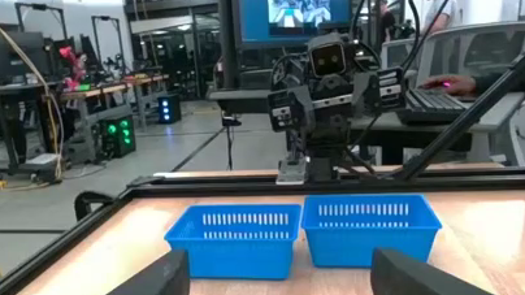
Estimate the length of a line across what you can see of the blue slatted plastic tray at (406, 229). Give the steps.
Actual span ≈ 13.9 cm
Edge pixels: (306, 231), (437, 231)
Span in the image = 437 - 306 = 131 px
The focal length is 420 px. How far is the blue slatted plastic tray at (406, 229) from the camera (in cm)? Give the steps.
Depth = focal length × actual span / span in the image = 420 × 13.9 / 131 = 44.6 cm
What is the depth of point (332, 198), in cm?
56.9
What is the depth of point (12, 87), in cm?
390.6
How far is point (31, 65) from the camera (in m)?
4.135
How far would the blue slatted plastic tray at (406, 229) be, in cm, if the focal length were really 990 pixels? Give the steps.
Depth = focal length × actual span / span in the image = 990 × 13.9 / 131 = 105.0 cm
